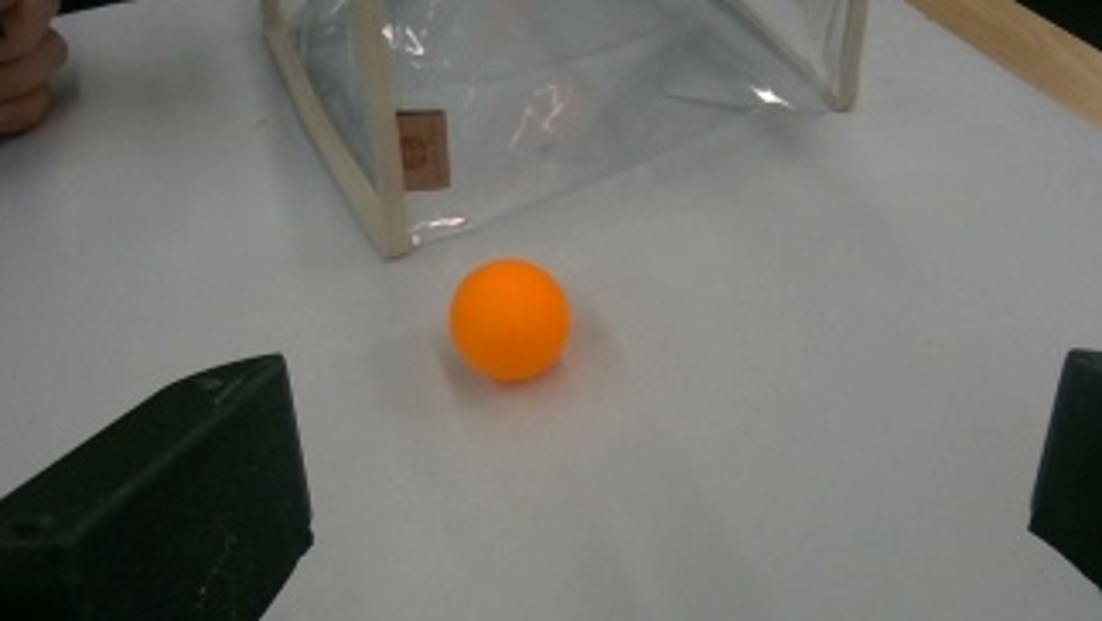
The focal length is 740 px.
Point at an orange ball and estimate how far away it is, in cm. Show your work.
Position in the image: (510, 322)
Endpoints: (510, 261), (510, 380)
Size in the image = 380 - 261 = 119 px
Physical size ≈ 3.9 cm
Depth = focal length * physical size / size in the image = 740 * 3.9 / 119 = 24.3 cm
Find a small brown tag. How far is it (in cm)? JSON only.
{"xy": [417, 124], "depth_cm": 26.5}
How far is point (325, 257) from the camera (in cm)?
29.8
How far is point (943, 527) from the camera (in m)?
0.226
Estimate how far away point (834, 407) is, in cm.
25.4
